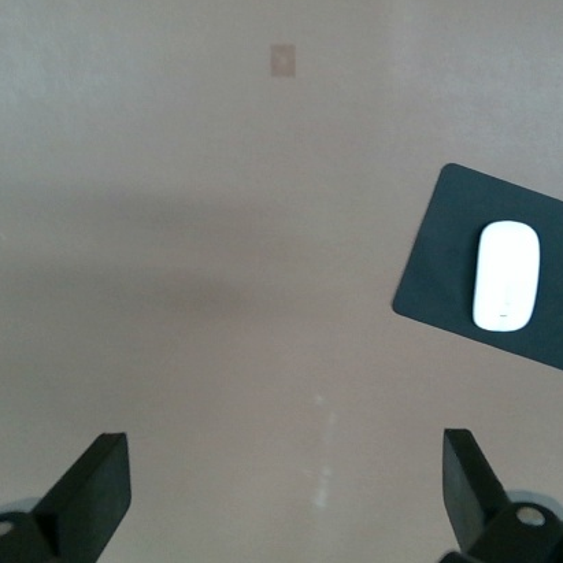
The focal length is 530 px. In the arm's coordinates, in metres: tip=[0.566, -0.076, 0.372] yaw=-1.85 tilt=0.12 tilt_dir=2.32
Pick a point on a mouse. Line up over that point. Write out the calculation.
Mouse: pixel (508, 277)
Spot straight below the gripper: (335, 229)
Error right in the picture ≈ 0.167 m
Error up in the picture ≈ -0.045 m
Picture right, in the arm's axes = (cos(yaw), sin(yaw)) = (cos(-1.85), sin(-1.85)) = (-0.276, -0.961)
Picture up, in the arm's axes = (-sin(yaw), cos(yaw)) = (0.961, -0.276)
Move = error right × picture right + error up × picture up = 0.167 × (-0.276, -0.961) + (-0.045) × (0.961, -0.276) = (-0.089, -0.148) m
Target = tip + move = (0.566, -0.076) + (-0.089, -0.148) = (0.477, -0.224) m
Length of the move = √((-0.089)² + (-0.148)²) = 0.173 m
Lined up before the move (within 0.02 m)? 0.173 ≥ 0.02, so no
